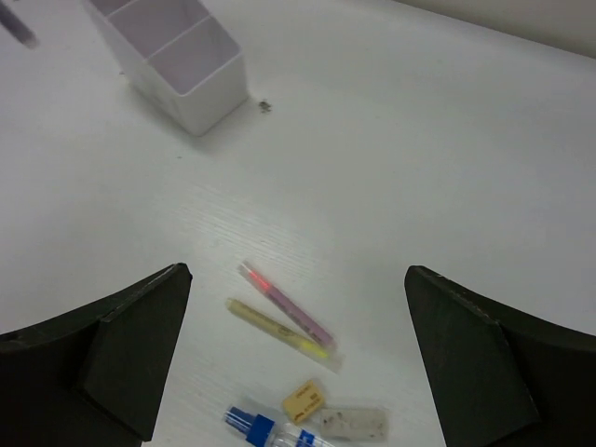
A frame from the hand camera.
<question>depth of the spot at (508, 225)
Reply in plain English.</question>
<answer>That's 38.3 cm.</answer>
<question>Can you measure the tube at (256, 428) to the spot at (508, 225)? Reply in plain English.</question>
<answer>It's about 31.6 cm.</answer>
<question>By how much does the camera's distance to the counter at (419, 140) exceed its distance to the tube at (256, 428)? Reply in plain English.</question>
<answer>That's about 14.1 cm.</answer>
<question>The spot at (478, 182) — depth? Reply in plain English.</question>
<answer>Approximately 40.5 cm.</answer>
<question>what is distance of the spot at (487, 357) to the camera
Reply in plain English.</question>
<answer>It's roughly 8.4 cm from the lens.</answer>
<question>Depth check: which is nearer the camera, the spot at (160, 110) or the spot at (399, 425)? Reply in plain English.</question>
<answer>Should be the spot at (399, 425).</answer>
